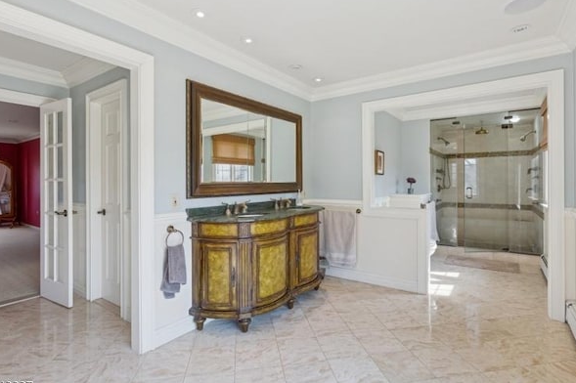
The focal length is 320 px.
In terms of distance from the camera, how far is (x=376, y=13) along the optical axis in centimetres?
232

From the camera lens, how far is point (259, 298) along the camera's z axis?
274cm

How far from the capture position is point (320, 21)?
8.03ft

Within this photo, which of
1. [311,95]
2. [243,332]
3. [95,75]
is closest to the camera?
[243,332]

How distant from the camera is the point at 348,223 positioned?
3978 millimetres

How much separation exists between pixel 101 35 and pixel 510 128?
652cm

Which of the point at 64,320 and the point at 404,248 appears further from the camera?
the point at 404,248

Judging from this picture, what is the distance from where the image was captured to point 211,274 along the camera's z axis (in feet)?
8.70

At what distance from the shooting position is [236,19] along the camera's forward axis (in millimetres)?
2424

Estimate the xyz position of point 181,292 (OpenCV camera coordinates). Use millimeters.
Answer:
(-885, 841, 2664)

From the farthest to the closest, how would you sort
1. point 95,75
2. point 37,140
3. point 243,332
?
1. point 37,140
2. point 95,75
3. point 243,332

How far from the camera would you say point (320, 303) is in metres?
3.30

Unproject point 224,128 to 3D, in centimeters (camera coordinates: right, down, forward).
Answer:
(-62, -62, 310)

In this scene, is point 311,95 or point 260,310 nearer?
point 260,310

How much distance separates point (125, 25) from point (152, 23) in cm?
20

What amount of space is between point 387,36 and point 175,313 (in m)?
2.93

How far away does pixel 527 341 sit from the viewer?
8.02ft

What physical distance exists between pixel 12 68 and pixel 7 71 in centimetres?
5

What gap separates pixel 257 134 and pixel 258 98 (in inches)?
15.5

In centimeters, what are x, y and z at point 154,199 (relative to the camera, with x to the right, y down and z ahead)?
(-102, 6, 242)

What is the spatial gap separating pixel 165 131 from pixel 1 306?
265cm

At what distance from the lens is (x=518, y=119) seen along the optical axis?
5.52 metres

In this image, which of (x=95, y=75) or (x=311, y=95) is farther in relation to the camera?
(x=311, y=95)
